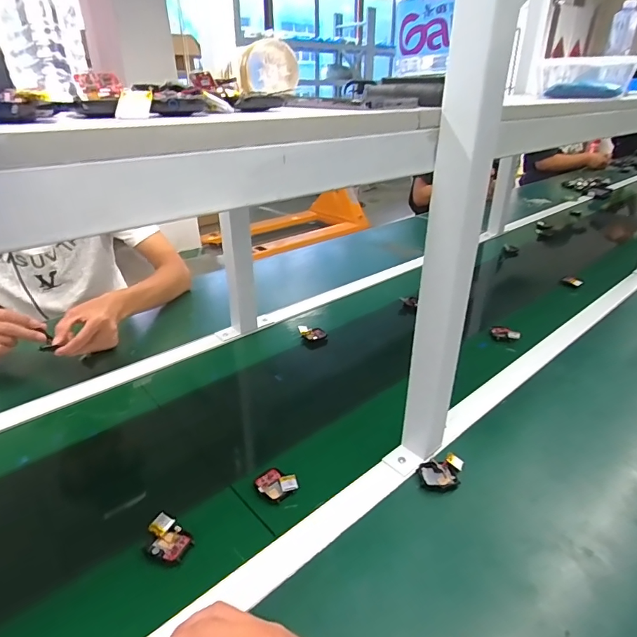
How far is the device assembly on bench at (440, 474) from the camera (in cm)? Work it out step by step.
Edge pixels: (416, 470), (462, 470)
True span ≈ 5.7 cm
Apparent span = 462 - 416 = 46 px
Focal length ≈ 430 px
Depth = focal length · true span / apparent span = 430 · 5.7 / 46 = 53.3 cm
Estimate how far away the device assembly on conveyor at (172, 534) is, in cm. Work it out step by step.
Edge pixels: (148, 526), (184, 555)
True span ≈ 5.0 cm
Apparent span = √((184 - 148)² + (555 - 526)²) = 46 px
Depth = focal length · true span / apparent span = 430 · 5.0 / 46 = 46.7 cm
